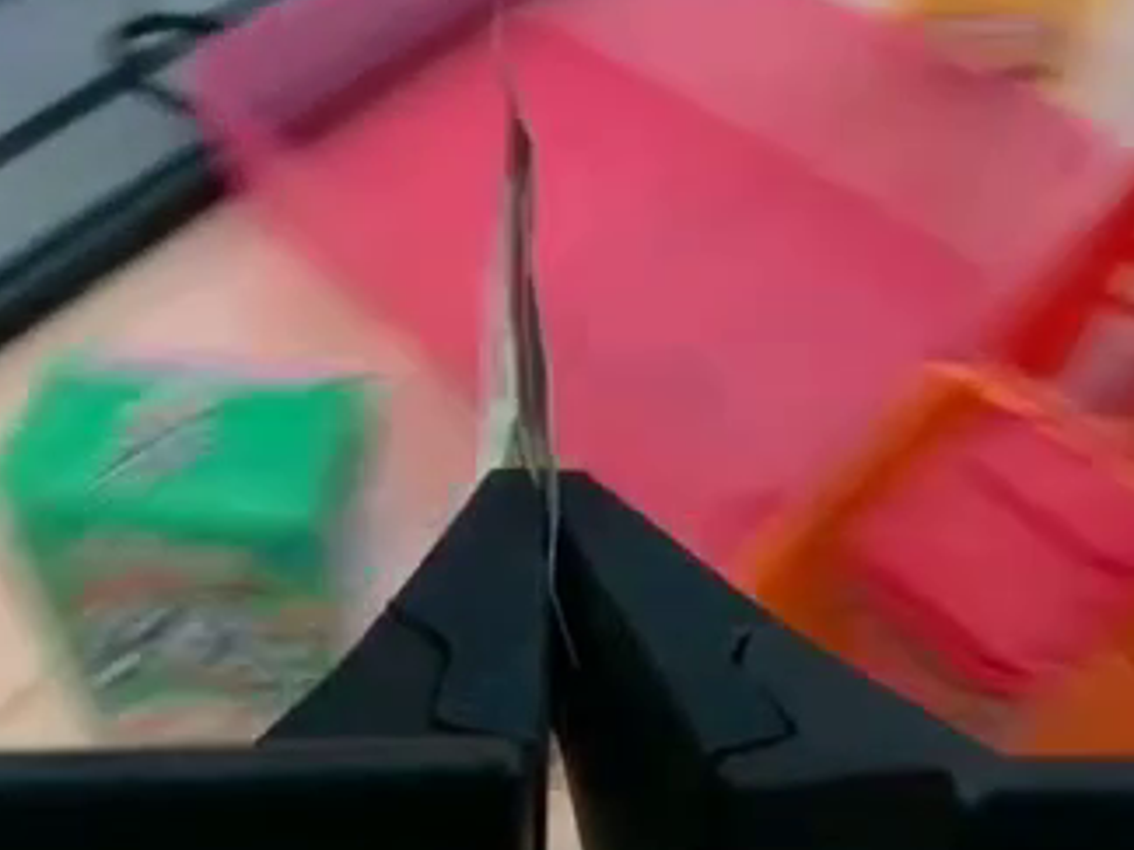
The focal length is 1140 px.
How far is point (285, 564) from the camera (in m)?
0.233
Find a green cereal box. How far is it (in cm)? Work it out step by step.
Position in the image: (176, 473)
Endpoints: (14, 542), (339, 565)
Size in pixels = √((339 - 14)² + (565 - 542)²) = 326 px
True size ≈ 7.0 cm
Depth = focal length × true size / size in pixels = 1140 × 7.0 / 326 = 24.5 cm
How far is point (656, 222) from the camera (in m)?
0.420
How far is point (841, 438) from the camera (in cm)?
35.6
